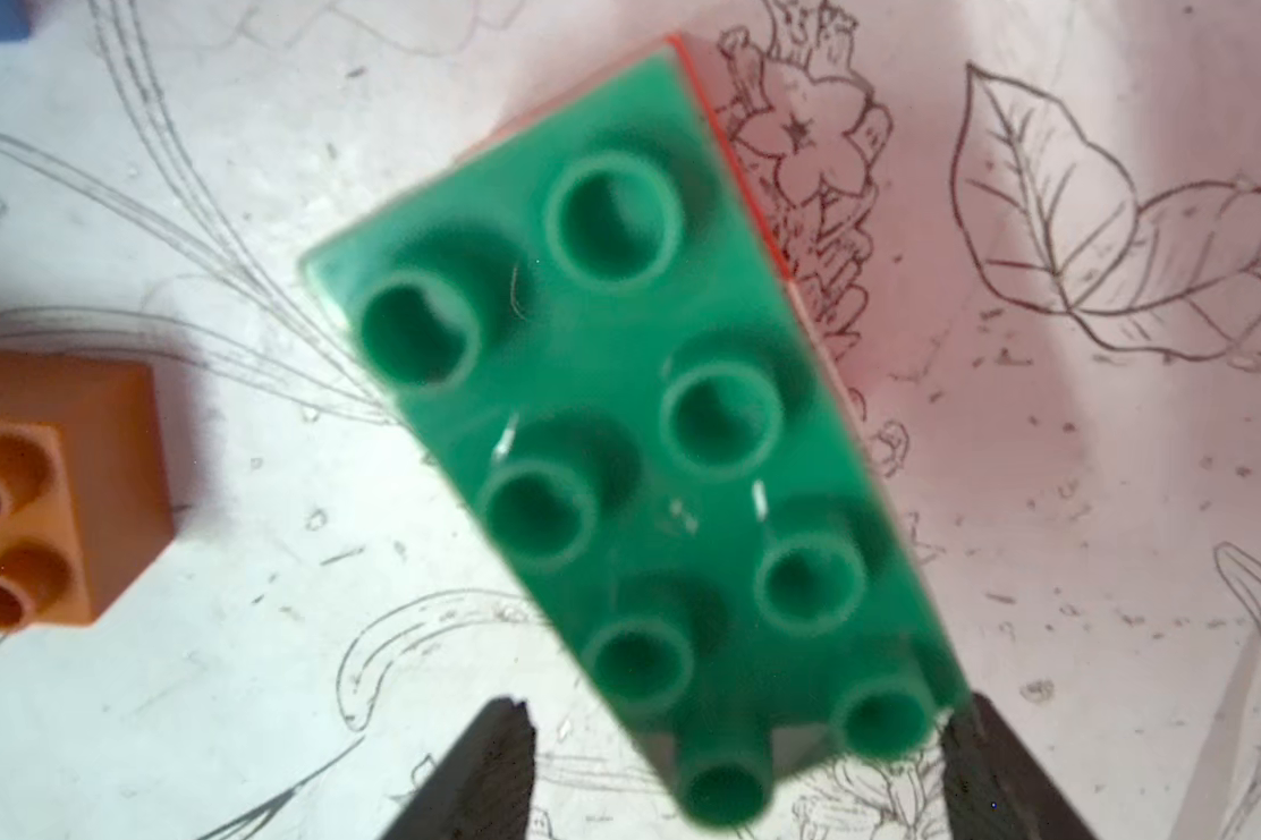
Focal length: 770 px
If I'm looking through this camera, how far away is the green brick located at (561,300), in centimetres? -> 5.5 cm
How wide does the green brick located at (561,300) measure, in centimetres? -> 2.8 cm
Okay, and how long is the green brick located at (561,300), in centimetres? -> 5.8 cm
